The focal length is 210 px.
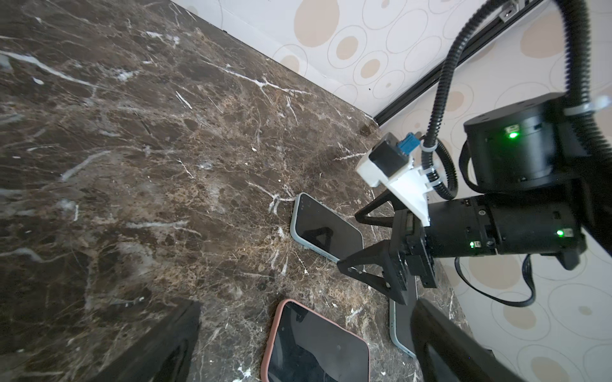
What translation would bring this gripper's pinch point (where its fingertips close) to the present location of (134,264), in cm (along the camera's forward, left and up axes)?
(8.1, 13.8, -0.5)

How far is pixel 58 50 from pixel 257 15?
13.16 inches

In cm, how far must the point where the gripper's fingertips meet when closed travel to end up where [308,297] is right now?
19.0

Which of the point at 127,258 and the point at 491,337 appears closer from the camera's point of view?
the point at 127,258

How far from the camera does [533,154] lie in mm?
165

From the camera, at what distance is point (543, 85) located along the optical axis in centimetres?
52.6

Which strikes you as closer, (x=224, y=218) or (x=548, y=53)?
(x=224, y=218)

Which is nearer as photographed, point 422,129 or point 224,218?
point 224,218

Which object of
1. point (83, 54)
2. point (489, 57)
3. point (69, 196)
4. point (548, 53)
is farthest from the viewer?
point (489, 57)

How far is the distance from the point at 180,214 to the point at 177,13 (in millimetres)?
318

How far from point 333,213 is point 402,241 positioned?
167 mm

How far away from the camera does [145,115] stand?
0.23 meters

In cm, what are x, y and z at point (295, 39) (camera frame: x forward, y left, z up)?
(49.2, 1.7, 32.5)

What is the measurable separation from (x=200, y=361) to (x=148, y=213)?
12.8cm

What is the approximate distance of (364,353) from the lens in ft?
0.91

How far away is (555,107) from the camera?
0.16 meters

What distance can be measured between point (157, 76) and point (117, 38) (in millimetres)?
53

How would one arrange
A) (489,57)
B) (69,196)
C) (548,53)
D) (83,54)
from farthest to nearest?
(489,57), (548,53), (83,54), (69,196)

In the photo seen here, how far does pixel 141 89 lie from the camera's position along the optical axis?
24.4 cm

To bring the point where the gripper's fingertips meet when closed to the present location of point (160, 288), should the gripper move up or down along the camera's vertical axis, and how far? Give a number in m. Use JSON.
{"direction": "down", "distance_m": 0.025}

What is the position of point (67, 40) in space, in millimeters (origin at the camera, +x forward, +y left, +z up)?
(215, 237, 142)

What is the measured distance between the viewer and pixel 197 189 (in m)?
0.24

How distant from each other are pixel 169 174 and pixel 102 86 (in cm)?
10.6

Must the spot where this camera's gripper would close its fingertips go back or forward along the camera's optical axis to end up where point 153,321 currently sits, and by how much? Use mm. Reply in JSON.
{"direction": "forward", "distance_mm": 74}

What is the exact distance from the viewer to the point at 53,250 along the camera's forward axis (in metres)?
0.15

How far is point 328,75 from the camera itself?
602mm

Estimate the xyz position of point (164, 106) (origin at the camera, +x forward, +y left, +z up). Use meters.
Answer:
(0.253, 0.164, 0.093)
